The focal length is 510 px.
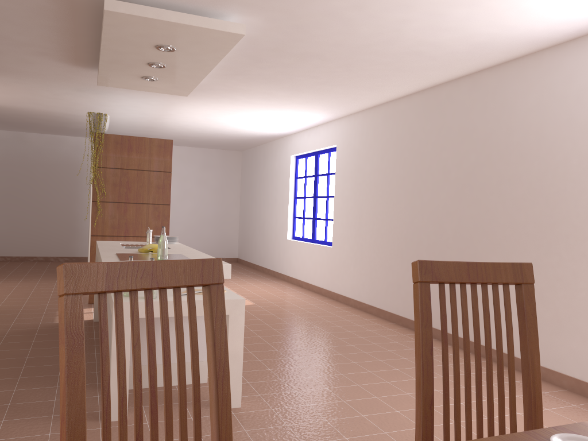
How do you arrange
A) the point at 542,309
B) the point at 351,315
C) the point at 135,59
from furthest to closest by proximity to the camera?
the point at 351,315 → the point at 135,59 → the point at 542,309

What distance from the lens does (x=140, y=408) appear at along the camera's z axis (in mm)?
961

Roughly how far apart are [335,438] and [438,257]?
2.72 meters

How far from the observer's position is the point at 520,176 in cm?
407

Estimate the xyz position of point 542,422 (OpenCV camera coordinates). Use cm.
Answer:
(63, 51, 129)

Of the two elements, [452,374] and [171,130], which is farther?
[171,130]

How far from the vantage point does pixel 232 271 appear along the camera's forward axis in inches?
380

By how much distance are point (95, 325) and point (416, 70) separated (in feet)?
12.6

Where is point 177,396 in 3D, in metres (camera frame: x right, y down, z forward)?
(-0.72, 1.09, 3.15)

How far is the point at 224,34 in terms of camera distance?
3468mm

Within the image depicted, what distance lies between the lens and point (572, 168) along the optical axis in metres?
3.64

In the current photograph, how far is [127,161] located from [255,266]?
466 centimetres

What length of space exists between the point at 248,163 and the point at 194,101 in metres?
4.63

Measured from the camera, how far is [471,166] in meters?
4.60

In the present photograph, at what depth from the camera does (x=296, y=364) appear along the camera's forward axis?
3912 mm

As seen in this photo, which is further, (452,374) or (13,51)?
(13,51)

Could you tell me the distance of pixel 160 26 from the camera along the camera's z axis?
132 inches

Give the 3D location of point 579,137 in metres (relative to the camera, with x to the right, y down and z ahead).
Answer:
(2.02, -0.59, 3.59)

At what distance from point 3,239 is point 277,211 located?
5302 mm

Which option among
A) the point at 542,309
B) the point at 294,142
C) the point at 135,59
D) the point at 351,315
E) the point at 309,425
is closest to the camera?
the point at 309,425

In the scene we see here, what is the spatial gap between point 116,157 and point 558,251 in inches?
186

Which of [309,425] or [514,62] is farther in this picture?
[514,62]

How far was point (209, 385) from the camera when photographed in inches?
42.3
